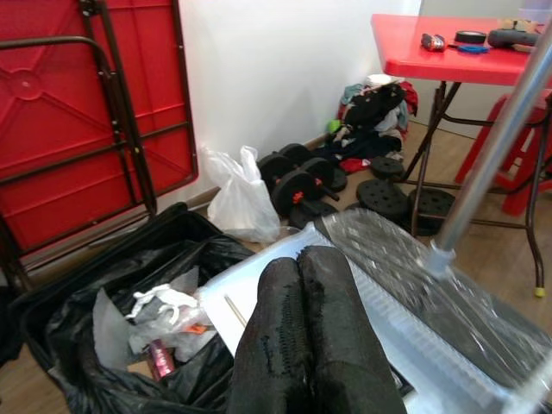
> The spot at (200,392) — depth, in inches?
I'd estimate 27.7 inches.
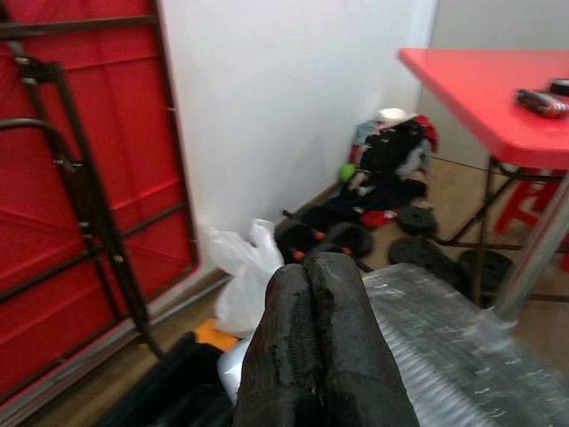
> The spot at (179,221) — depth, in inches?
I'd estimate 36.4 inches.
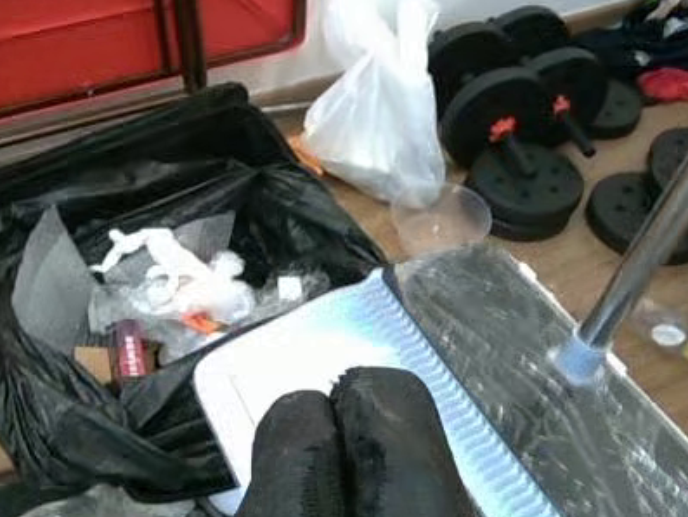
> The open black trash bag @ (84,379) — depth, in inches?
I'd estimate 28.9 inches.
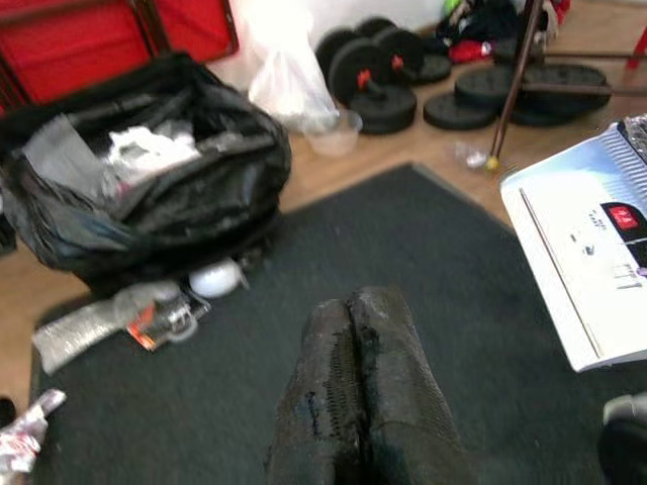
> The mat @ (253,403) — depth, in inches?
I'd estimate 24.7 inches.
